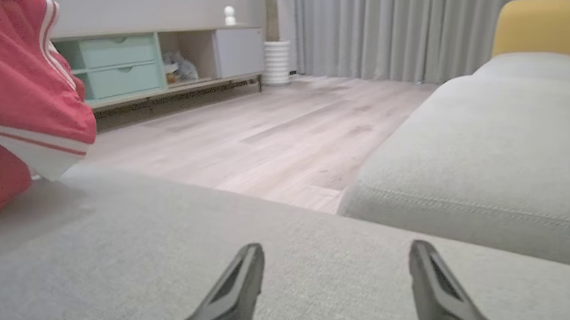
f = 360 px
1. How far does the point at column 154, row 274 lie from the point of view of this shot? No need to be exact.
246 mm
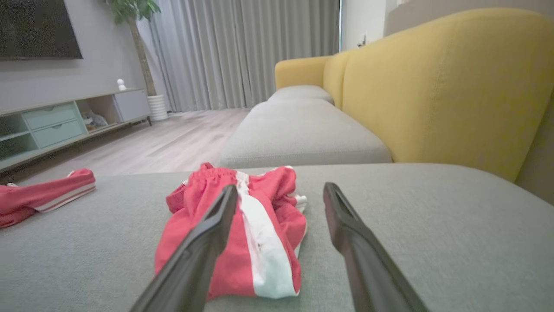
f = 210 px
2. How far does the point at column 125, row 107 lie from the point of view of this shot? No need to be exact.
2420 mm
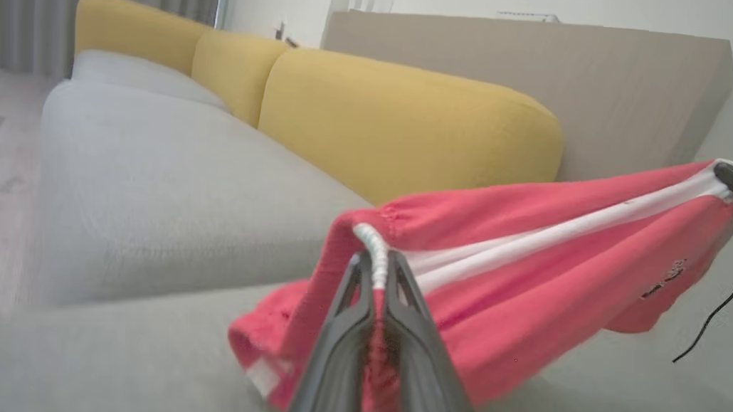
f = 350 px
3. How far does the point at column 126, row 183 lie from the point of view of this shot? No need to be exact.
495 mm
